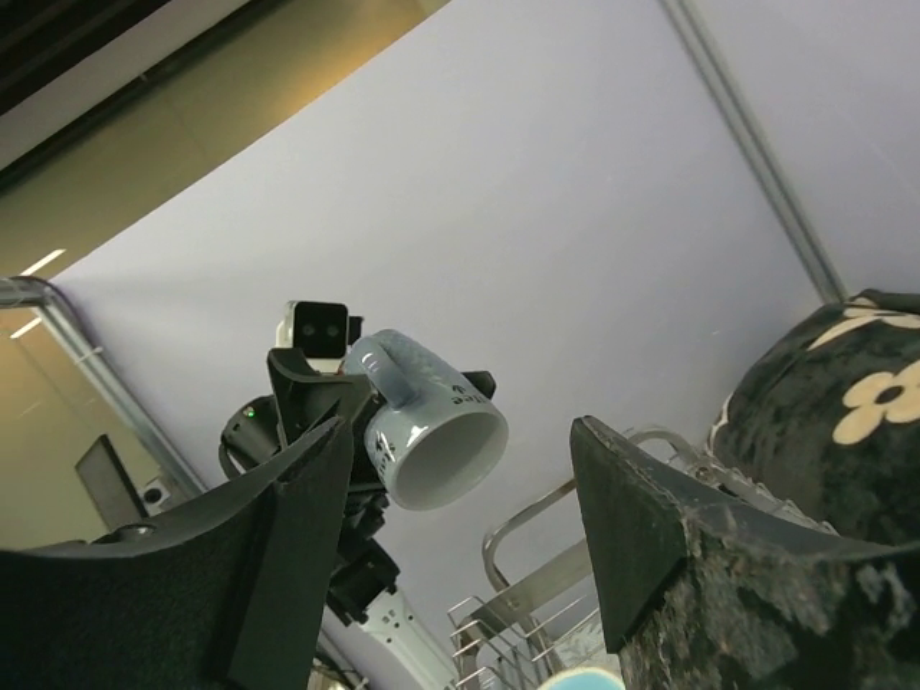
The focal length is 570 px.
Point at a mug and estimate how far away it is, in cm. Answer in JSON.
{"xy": [436, 437], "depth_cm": 27.9}
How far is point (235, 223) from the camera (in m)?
0.851
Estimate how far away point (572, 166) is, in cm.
86.8
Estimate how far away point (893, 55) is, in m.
0.604
